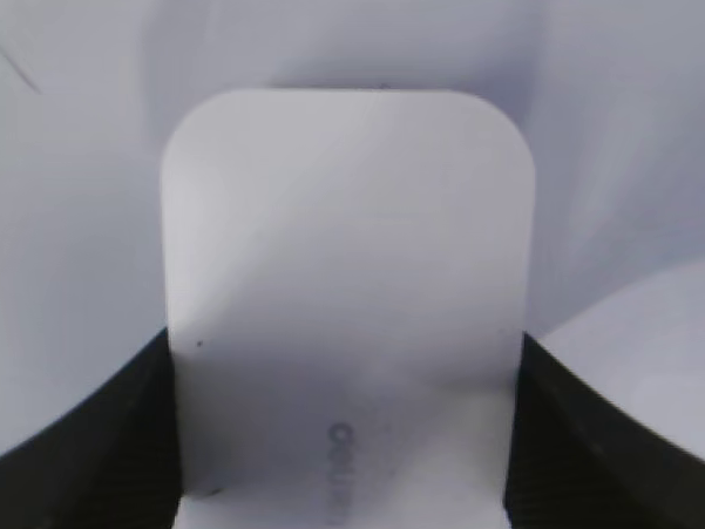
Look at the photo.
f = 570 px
[INFO] the eraser at column 344, row 276 camera depth: 96 mm
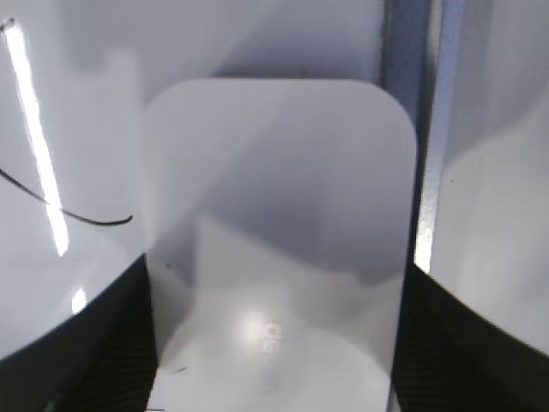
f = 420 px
[INFO] the point at column 250, row 395 camera depth: 108 mm
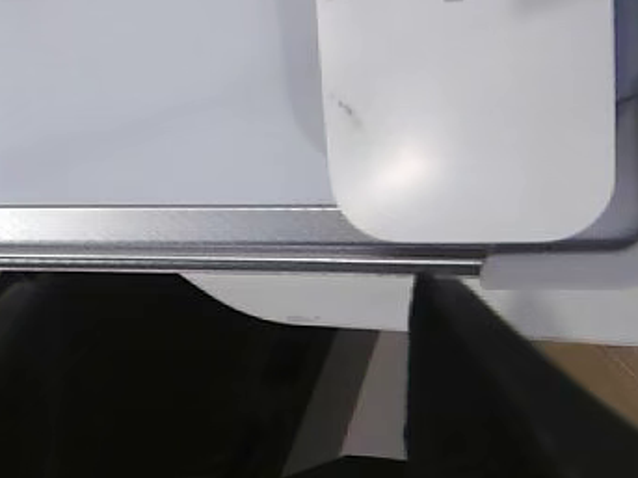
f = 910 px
[INFO] the point at column 590, row 51 camera depth: 192 mm
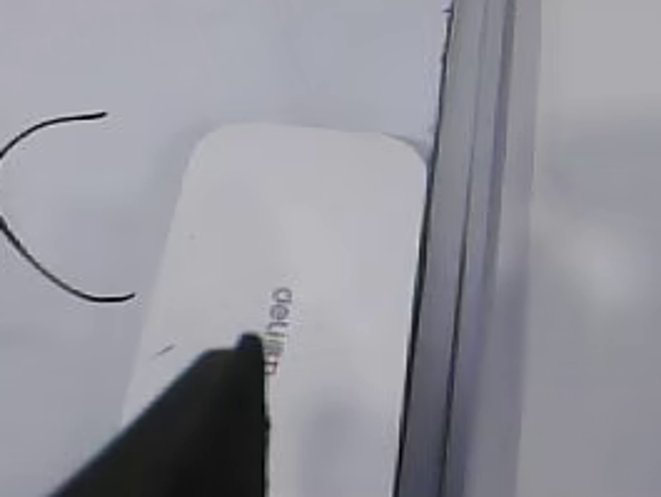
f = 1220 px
[INFO] the point at column 505, row 455 camera depth: 318 mm
